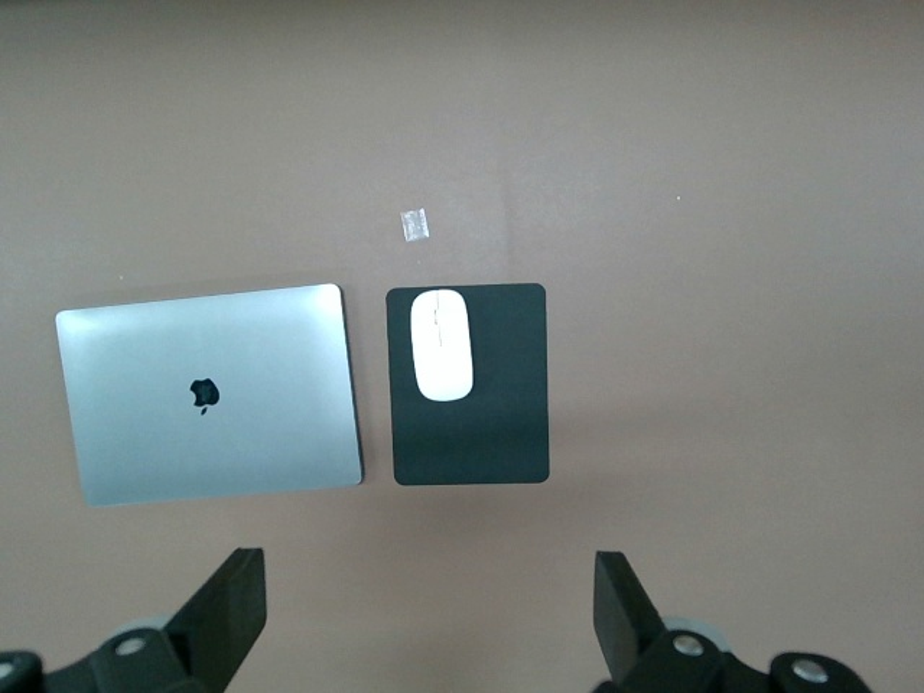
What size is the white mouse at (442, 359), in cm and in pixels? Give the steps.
Real size ≈ 11.1 cm
Opposite edges: (436, 291), (446, 400)
Size in the image = √((446 − 436)² + (400 − 291)²) = 109 px
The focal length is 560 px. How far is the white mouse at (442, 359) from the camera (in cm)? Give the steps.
Depth = focal length × real size ÷ size in the image = 560 × 11.1 ÷ 109 = 57.0 cm
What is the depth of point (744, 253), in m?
0.558
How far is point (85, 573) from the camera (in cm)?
61.8
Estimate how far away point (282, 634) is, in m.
0.615
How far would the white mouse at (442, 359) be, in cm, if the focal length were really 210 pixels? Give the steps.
Depth = focal length × real size ÷ size in the image = 210 × 11.1 ÷ 109 = 21.4 cm
